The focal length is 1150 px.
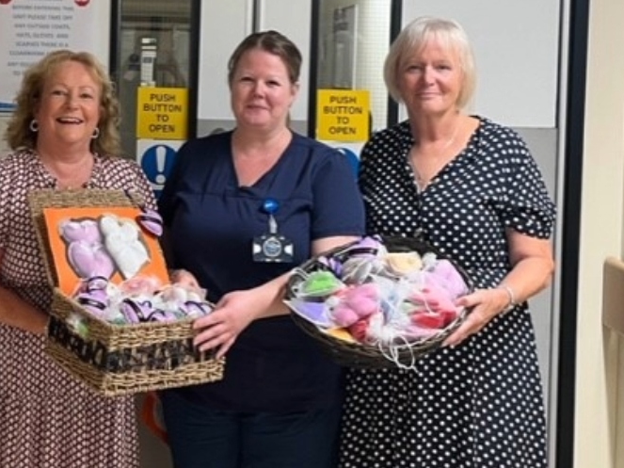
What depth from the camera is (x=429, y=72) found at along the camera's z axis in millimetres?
2323

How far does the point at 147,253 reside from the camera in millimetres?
2268

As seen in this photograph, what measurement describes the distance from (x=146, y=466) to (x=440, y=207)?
3.62ft

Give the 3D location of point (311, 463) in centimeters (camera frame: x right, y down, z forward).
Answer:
(0, 48, 242)

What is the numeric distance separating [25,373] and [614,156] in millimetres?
1563

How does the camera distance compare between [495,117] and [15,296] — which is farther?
[495,117]

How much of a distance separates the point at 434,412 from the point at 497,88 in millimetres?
940

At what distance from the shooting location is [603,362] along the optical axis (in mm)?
3004

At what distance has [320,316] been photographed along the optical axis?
2094 mm

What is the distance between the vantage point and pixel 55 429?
240 centimetres

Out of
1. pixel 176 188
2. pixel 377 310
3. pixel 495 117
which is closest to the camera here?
pixel 377 310

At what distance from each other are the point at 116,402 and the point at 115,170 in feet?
1.63

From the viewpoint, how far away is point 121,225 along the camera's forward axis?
227 cm

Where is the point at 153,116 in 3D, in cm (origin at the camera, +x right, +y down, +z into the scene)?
(-39, -29, 283)

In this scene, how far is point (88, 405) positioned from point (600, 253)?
1.37 metres

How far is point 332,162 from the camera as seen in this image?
7.75 ft

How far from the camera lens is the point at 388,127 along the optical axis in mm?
2783

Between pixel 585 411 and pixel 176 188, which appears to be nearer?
pixel 176 188

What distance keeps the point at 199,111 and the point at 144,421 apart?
777 mm

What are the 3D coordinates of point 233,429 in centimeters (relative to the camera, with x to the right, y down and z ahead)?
(-16, 41, 241)

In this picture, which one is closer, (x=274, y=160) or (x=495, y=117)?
(x=274, y=160)

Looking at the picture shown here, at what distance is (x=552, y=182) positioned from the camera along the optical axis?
294 centimetres

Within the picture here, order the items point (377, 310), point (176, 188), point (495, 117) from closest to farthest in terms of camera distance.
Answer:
point (377, 310) < point (176, 188) < point (495, 117)
